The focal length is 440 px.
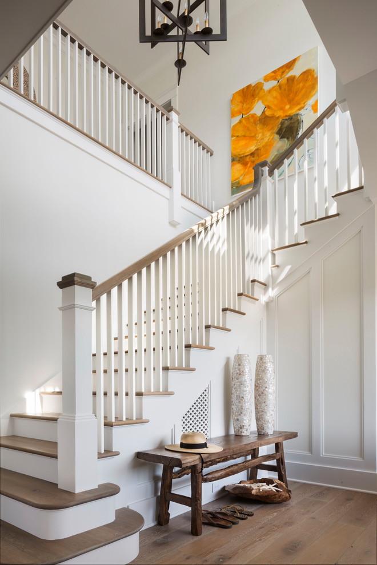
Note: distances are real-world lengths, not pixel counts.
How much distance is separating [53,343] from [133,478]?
4.76 ft

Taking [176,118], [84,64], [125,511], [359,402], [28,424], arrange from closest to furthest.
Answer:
[125,511] < [28,424] < [359,402] < [84,64] < [176,118]

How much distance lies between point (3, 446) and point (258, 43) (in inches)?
213

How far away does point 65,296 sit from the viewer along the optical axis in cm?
224

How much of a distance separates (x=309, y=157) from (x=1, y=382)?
148 inches

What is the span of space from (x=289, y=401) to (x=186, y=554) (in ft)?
6.03

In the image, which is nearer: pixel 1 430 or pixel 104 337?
pixel 1 430

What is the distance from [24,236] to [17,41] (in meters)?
1.84

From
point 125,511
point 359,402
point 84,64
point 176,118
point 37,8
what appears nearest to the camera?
point 37,8

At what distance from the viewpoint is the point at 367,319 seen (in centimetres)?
336

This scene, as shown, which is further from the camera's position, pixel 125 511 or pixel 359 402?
pixel 359 402

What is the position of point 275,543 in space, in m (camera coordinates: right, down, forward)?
(0.45, 1.35, 2.27)

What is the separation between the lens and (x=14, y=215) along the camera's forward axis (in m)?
3.36

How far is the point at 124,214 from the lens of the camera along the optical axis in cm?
436

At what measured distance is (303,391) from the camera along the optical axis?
12.0 ft

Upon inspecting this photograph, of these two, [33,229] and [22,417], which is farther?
[33,229]

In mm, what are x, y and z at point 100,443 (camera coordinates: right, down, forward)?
(-457, 841, 2291)

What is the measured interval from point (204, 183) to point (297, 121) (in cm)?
139

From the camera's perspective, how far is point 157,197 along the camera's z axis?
15.6 feet

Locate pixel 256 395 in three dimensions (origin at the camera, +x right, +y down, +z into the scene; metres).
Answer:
(0.52, 0.86, 3.35)

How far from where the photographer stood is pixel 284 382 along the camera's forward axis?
379 centimetres

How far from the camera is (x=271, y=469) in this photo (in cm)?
324

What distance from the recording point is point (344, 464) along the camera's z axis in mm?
3309
